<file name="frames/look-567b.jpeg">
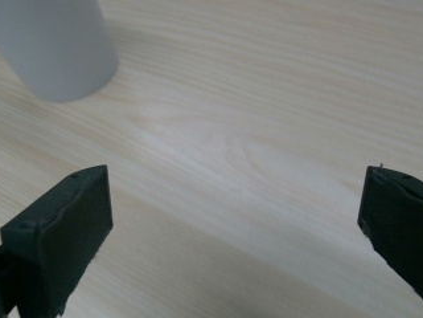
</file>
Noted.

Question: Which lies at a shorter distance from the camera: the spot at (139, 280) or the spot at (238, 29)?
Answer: spot at (139, 280)

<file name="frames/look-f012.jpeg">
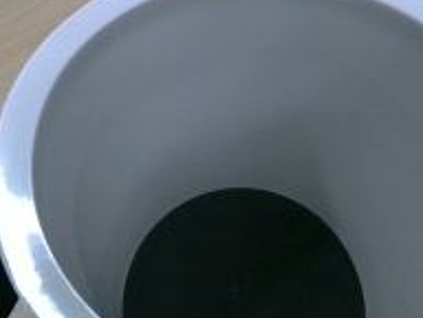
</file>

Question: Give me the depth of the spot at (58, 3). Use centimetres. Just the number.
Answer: 23

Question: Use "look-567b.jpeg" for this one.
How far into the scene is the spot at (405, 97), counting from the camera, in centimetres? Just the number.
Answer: 22

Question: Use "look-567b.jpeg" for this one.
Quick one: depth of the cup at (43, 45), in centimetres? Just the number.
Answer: 19

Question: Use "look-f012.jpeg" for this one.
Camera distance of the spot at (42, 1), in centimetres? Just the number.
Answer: 23

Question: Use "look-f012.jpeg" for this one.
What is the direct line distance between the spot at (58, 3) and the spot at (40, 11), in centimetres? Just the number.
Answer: 1

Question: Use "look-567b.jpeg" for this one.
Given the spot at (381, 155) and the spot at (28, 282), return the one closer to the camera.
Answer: spot at (28, 282)

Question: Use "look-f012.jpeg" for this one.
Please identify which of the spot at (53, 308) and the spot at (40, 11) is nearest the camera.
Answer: spot at (53, 308)

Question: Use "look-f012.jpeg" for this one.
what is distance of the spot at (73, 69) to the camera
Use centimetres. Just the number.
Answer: 8

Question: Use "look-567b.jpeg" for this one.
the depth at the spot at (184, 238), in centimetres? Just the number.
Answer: 17

